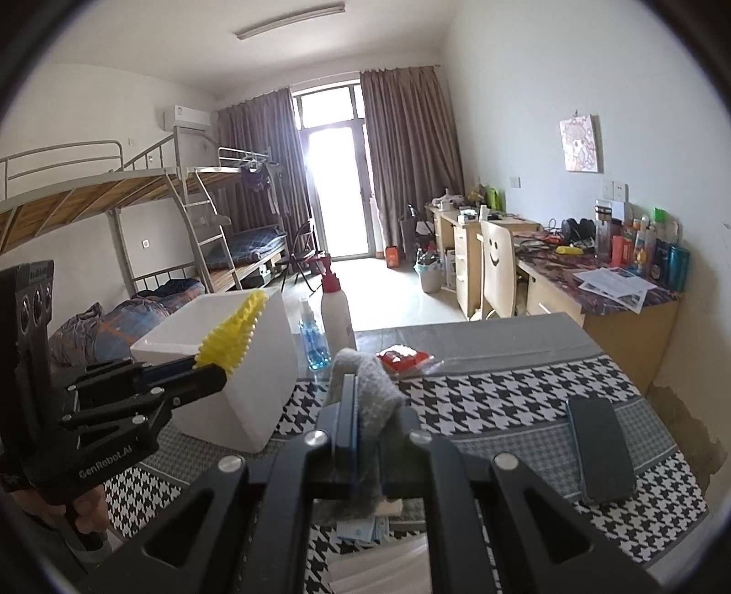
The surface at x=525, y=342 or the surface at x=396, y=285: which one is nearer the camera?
The surface at x=525, y=342
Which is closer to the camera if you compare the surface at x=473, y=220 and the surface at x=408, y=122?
The surface at x=473, y=220
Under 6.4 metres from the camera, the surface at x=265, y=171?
Yes
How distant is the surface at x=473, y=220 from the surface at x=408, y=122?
2.30 metres
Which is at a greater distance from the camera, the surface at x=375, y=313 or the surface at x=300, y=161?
The surface at x=300, y=161
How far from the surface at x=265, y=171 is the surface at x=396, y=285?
1.92 metres
